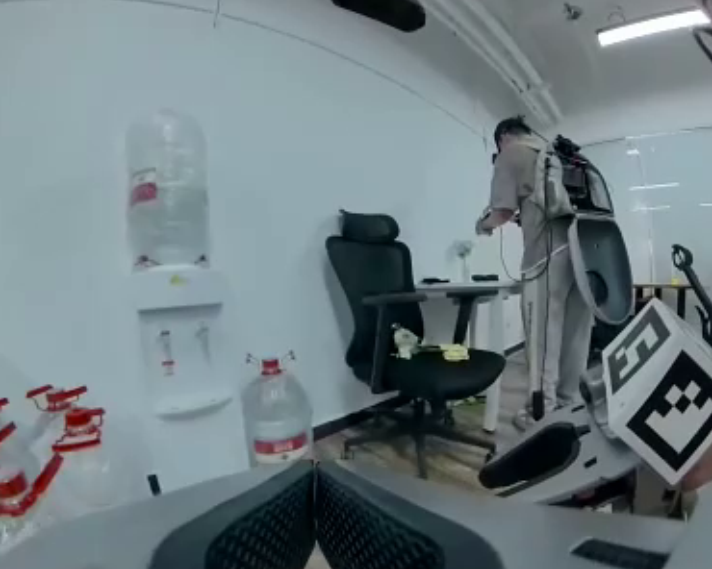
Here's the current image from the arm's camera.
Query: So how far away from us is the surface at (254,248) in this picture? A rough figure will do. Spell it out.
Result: one hundred twelve centimetres
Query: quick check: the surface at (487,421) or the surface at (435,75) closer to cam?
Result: the surface at (487,421)
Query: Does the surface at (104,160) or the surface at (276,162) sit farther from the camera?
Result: the surface at (276,162)
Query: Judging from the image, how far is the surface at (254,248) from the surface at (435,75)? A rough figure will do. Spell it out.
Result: two hundred nineteen centimetres
